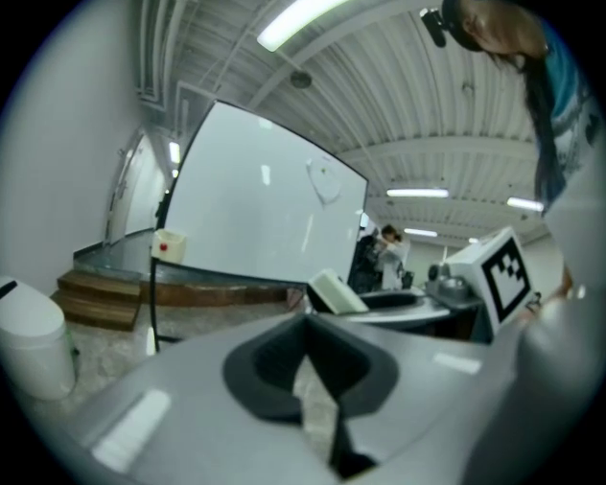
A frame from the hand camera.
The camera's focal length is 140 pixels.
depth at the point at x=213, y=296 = 1641 mm.
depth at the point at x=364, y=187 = 1098 mm.
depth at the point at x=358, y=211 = 1076 mm.
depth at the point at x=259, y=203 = 724 mm.
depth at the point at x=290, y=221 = 816 mm.
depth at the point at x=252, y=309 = 1910 mm.
